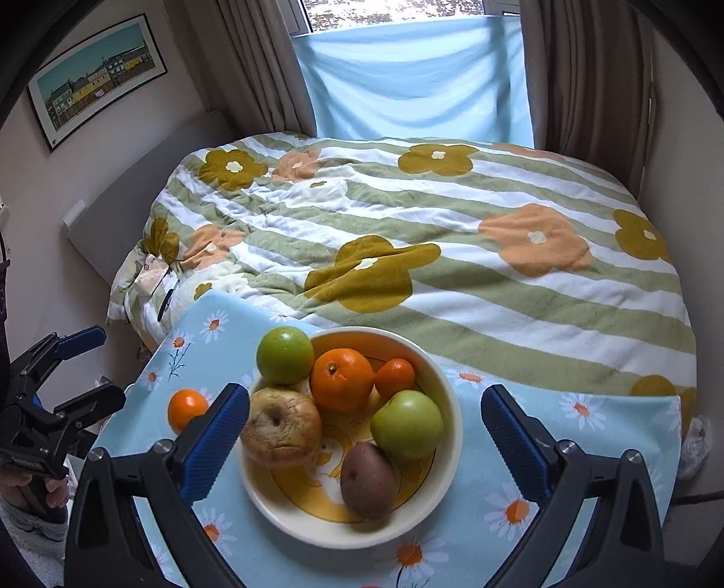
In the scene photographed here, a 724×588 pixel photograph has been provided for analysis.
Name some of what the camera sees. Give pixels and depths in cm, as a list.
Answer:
- cream bowl (446, 407): 20.5 cm
- small tangerine (395, 378): 22.6 cm
- brown kiwi (369, 482): 17.1 cm
- wrinkled yellowish apple (281, 428): 19.4 cm

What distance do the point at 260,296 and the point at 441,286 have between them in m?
0.421

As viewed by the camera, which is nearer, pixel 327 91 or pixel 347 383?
pixel 347 383

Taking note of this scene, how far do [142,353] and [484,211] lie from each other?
5.055 feet

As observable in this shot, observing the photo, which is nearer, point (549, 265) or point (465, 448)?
point (465, 448)

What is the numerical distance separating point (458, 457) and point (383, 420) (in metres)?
0.065

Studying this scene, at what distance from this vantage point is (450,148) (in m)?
0.839

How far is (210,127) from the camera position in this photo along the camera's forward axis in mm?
1136

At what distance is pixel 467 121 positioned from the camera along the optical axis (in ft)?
3.379

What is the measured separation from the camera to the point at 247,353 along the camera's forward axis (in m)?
0.325

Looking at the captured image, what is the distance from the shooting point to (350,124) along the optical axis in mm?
1261

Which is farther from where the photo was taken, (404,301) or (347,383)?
(404,301)

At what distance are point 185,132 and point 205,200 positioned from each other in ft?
1.880

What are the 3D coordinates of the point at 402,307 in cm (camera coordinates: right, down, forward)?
(7.4, -0.2, 52.4)

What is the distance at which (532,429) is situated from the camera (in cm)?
7.2

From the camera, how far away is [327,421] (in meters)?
0.246

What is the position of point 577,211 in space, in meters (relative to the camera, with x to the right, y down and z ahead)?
(0.606, -0.277, 0.573)

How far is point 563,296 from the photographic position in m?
0.453
